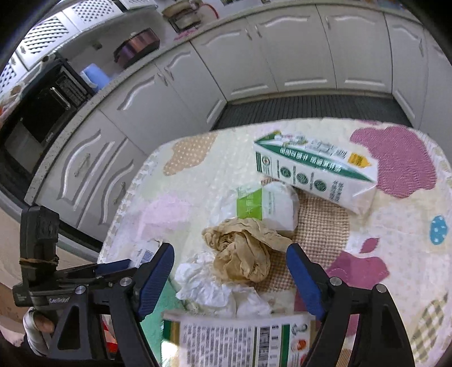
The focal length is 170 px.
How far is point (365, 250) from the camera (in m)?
0.111
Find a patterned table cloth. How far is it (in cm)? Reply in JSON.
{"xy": [220, 166], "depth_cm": 24.4}
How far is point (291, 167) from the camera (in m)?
0.143
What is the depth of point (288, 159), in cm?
14.2
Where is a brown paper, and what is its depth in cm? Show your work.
Location: (242, 241)
Edge pixels: (218, 276), (259, 220)
Size in pixels = √((259 − 218)² + (276 − 220)²) = 69 px
Real size ≈ 5.3 cm
Depth = focal length × real size / size in pixels = 170 × 5.3 / 69 = 13.1 cm
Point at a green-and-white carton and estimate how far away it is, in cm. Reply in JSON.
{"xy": [341, 176], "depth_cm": 11.1}
